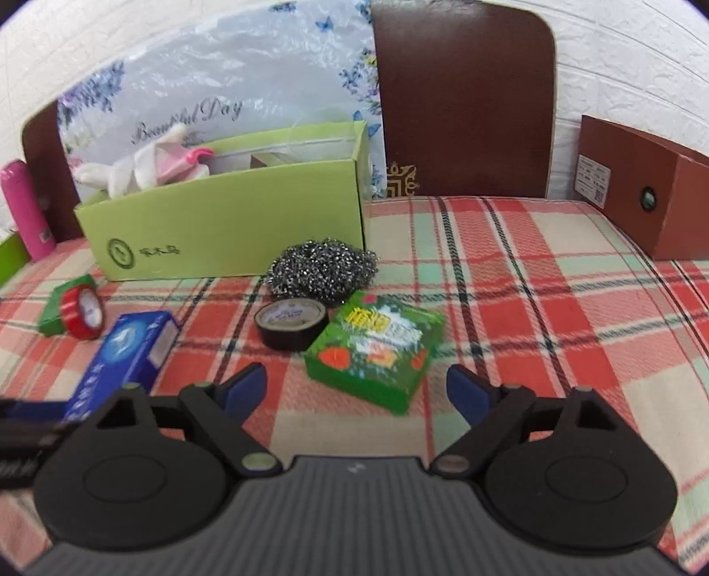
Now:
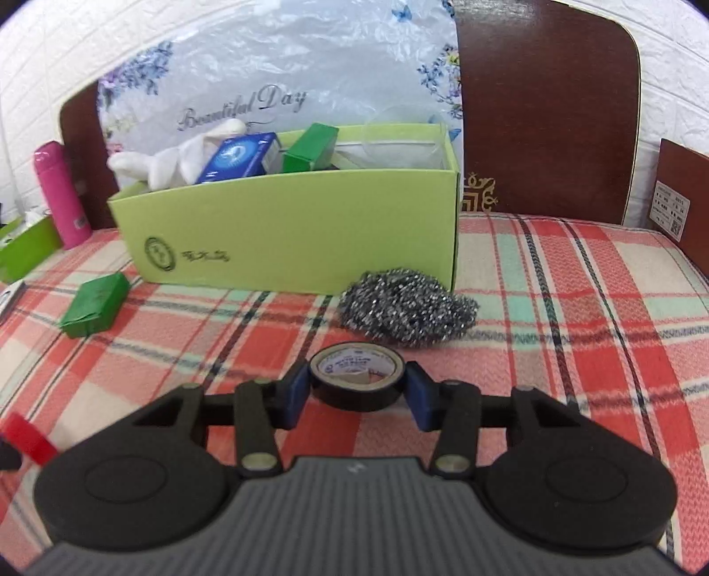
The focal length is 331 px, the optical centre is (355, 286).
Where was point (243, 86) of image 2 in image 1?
[187, 99]
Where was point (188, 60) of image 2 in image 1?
[139, 78]
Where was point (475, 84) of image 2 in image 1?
[392, 83]
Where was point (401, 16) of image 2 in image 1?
[324, 26]
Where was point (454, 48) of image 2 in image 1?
[372, 51]
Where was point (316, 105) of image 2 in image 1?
[251, 112]
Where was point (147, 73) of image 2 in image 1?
[102, 91]
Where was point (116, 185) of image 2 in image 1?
[77, 197]
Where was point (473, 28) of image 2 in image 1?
[389, 32]
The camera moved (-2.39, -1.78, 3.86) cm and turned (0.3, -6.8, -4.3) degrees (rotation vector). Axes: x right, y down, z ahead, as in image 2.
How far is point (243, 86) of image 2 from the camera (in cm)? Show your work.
In image 1: (187, 99)
Lens distortion: too large to triangulate
Estimated depth ≈ 29.8 cm
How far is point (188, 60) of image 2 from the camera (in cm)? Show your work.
In image 1: (139, 78)
Lens distortion: too large to triangulate
Estimated depth ≈ 28.2 cm
